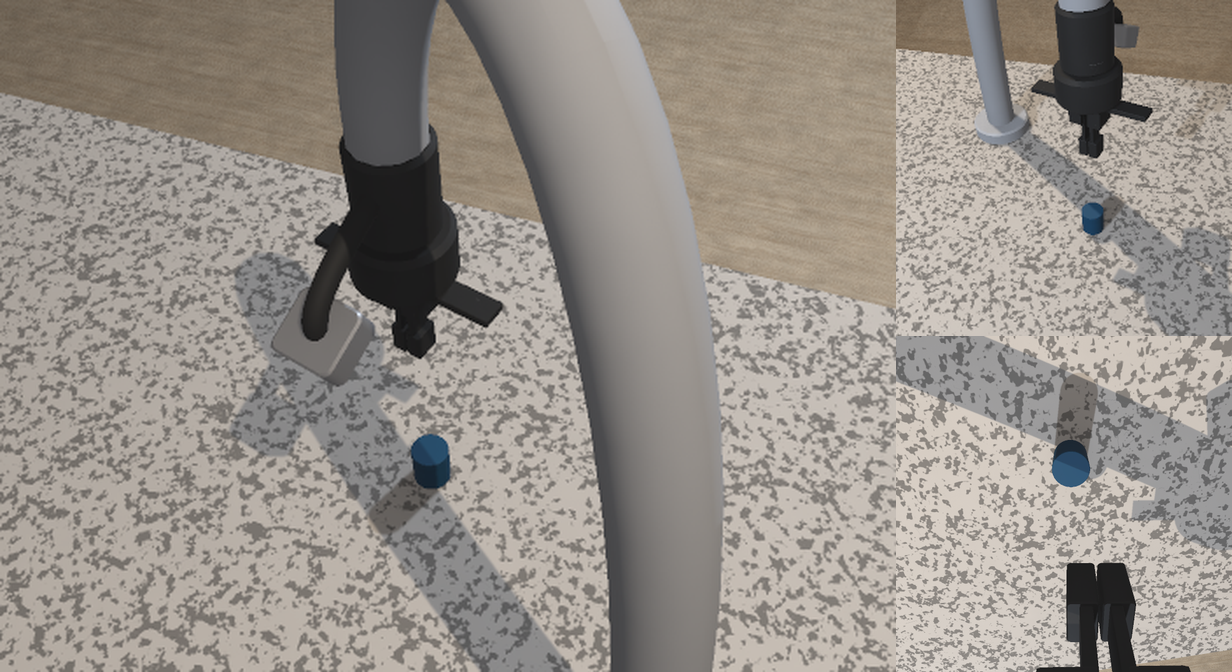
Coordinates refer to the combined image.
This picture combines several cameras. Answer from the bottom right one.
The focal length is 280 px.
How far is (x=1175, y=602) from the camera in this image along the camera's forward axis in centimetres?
31.3

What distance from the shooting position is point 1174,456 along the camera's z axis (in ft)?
0.77

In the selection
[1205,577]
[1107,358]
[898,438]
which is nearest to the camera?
[1107,358]

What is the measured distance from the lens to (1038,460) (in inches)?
9.35

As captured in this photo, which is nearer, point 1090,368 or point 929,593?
point 1090,368

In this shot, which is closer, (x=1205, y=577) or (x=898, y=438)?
(x=898, y=438)

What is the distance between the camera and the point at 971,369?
0.21 metres

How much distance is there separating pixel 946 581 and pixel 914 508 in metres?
0.09

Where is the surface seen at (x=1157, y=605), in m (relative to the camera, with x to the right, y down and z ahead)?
(0.108, 0.117, 0.315)

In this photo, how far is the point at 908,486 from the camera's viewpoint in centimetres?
25.0

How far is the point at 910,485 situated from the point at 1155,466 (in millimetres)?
217

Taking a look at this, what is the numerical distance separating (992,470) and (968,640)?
0.23 m

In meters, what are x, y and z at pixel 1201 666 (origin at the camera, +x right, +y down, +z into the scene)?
(0.841, 0.995, 1.657)

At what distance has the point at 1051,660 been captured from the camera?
1.182 ft

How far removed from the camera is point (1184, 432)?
225 mm

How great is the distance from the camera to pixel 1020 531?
271 millimetres
